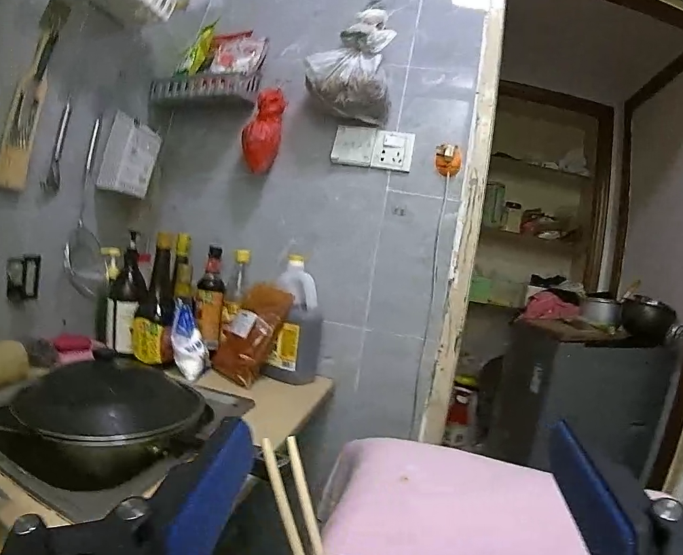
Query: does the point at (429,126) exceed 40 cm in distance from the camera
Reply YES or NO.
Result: YES.
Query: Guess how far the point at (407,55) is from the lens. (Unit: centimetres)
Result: 85.2 cm.
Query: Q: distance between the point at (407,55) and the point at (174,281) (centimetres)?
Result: 71.6 cm.
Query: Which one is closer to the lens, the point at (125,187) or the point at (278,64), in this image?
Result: The point at (125,187).
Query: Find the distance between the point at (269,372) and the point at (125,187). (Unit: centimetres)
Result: 49.5 cm.
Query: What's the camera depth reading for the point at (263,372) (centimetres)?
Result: 82.9 cm.
